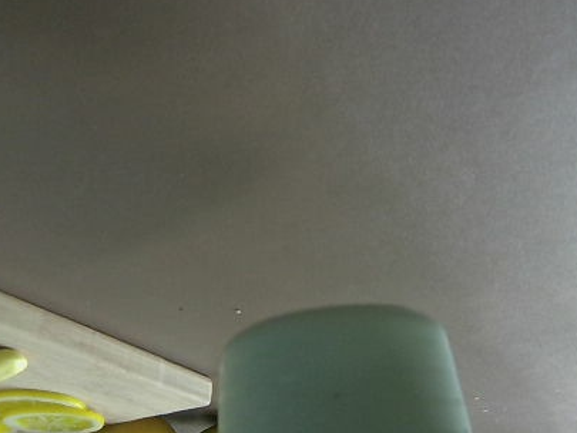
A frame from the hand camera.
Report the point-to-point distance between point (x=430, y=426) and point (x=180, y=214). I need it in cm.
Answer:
Taking depth into account, point (x=430, y=426) and point (x=180, y=214) are 14.9 centimetres apart.
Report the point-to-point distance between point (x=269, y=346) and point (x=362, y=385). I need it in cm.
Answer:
Taking depth into account, point (x=269, y=346) and point (x=362, y=385) are 2.0 centimetres apart.
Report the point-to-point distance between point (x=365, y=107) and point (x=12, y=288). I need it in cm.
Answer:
Taking depth into account, point (x=365, y=107) and point (x=12, y=288) are 19.5 centimetres apart.
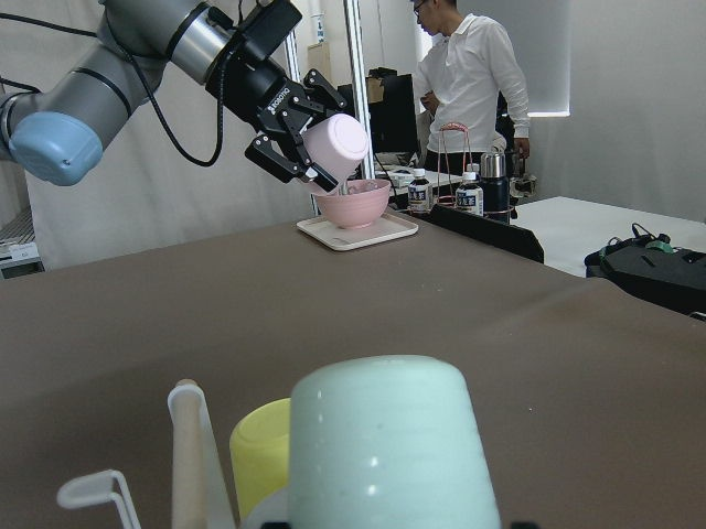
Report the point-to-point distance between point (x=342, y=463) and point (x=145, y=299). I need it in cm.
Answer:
Taking depth into account, point (x=342, y=463) and point (x=145, y=299) are 94.1 centimetres apart.
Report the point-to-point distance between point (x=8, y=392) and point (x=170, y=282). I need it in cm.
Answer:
Taking depth into account, point (x=8, y=392) and point (x=170, y=282) are 39.9 centimetres apart.
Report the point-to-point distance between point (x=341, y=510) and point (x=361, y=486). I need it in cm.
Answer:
Taking depth into account, point (x=341, y=510) and point (x=361, y=486) are 0.7 centimetres apart.
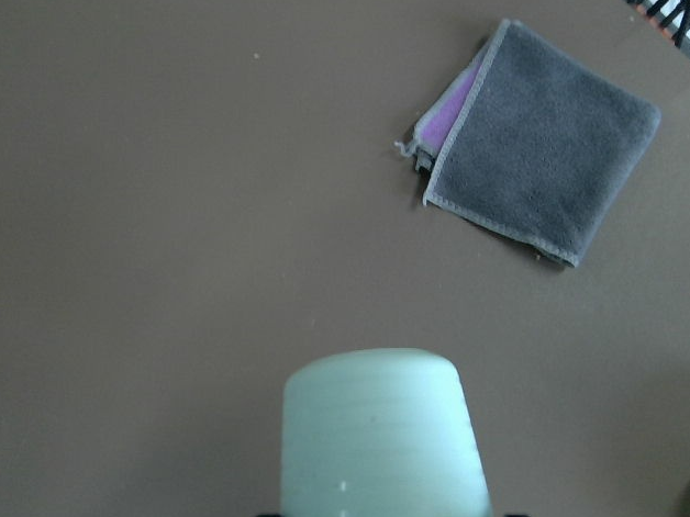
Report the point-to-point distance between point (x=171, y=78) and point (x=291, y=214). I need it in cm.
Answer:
Taking depth into account, point (x=171, y=78) and point (x=291, y=214) are 12.4 centimetres apart.
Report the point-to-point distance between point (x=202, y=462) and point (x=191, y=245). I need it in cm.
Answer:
Taking depth into account, point (x=202, y=462) and point (x=191, y=245) are 13.0 centimetres apart.
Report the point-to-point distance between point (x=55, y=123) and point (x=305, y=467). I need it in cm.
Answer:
Taking depth into account, point (x=55, y=123) and point (x=305, y=467) are 30.6 centimetres apart.
